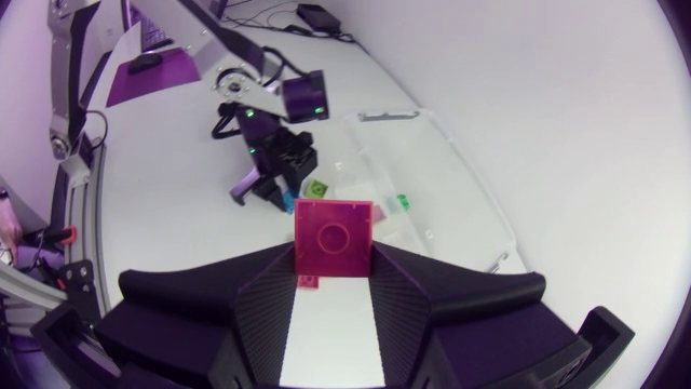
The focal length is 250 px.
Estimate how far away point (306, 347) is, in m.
0.303
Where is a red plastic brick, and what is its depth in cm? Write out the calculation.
Pixel: (332, 222)
Endpoints: (333, 200), (333, 276)
Apparent size = 276 − 200 = 76 px
True size ≈ 3.1 cm
Distance from the camera = focal length × true size ÷ apparent size = 250 × 3.1 ÷ 76 = 10.2 cm
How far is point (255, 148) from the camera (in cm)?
31.7
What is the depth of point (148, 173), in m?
0.376
